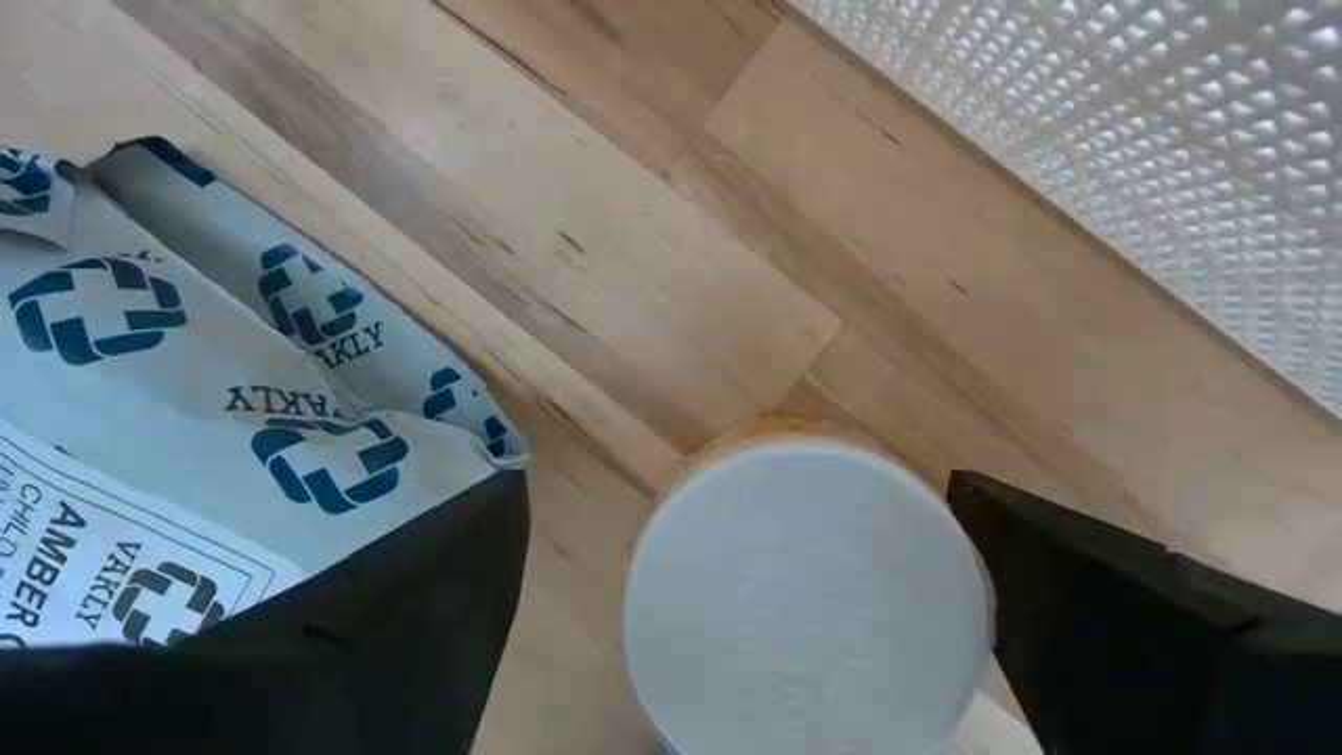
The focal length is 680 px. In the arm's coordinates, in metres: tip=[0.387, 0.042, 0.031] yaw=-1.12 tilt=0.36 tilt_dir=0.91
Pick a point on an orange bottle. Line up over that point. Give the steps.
Orange bottle: pixel (808, 609)
Going straight down, the gripper lands at: (751, 494)
Error right in the picture: about 0.009 m
Error up in the picture: about -0.009 m
Picture right, in the arm's axes = (cos(yaw), sin(yaw)) = (cos(-1.12), sin(-1.12)) = (0.436, -0.900)
Picture up, in the arm's axes = (-sin(yaw), cos(yaw)) = (0.900, 0.436)
Move = error right * picture right + error up * picture up = 0.009 * (0.436, -0.900) + (-0.009) * (0.900, 0.436) = (-0.004, -0.012) m
New position = tip + move = (0.387, 0.042) + (-0.004, -0.012) = (0.383, 0.030) m
Length of the move = sqrt((-0.004)^2 + (-0.012)^2) = 0.013 m
Lined up before the move (within 0.02 m)? 0.013 < 0.02, so yes
